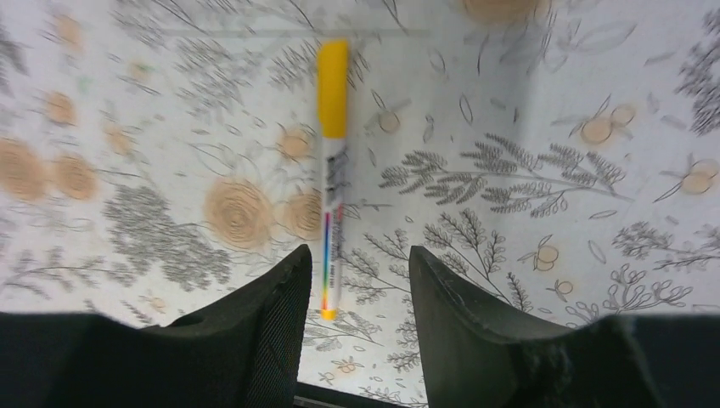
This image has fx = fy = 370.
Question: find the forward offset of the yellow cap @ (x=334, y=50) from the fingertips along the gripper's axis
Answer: about 3 in

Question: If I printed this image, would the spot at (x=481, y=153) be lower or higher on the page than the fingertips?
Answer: higher

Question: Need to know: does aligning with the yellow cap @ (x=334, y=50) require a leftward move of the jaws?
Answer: yes

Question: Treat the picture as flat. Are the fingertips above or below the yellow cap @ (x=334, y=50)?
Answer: below

